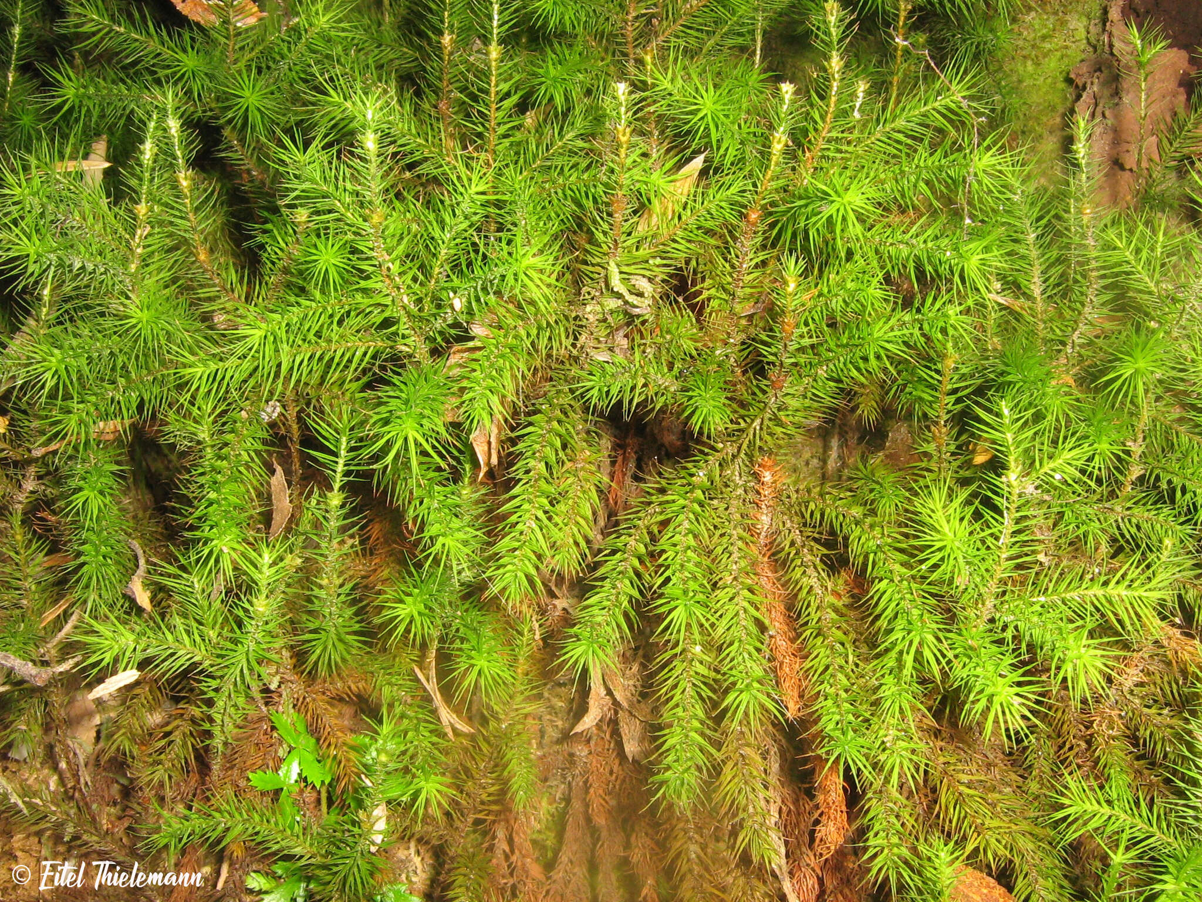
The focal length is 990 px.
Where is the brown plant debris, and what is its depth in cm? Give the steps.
Location: (777, 594)
Opposite edges: (760, 460), (793, 717)
Apparent size = √((793 − 760)² + (717 − 460)²) = 259 px
True size ≈ 5.0 cm
Depth = focal length × true size ÷ apparent size = 990 × 5.0 ÷ 259 = 19.1 cm
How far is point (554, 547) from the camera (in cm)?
18.3
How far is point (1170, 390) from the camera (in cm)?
20.0
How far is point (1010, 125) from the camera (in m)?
0.22
